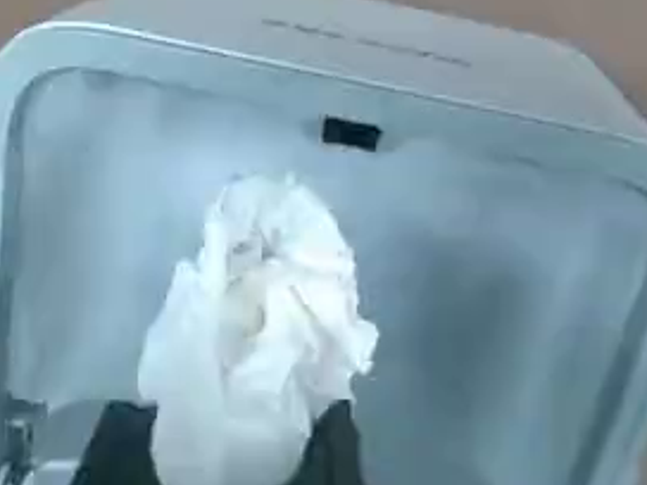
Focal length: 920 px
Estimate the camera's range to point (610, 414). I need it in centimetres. Its depth is about 21.6 centimetres.
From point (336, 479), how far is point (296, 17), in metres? Somewhere around 0.133 metres.
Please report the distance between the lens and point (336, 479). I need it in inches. 4.9 inches.
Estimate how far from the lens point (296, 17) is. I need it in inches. 8.9 inches, roughly.
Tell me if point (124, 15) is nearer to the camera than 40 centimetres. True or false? True.
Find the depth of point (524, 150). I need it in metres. 0.181 metres.
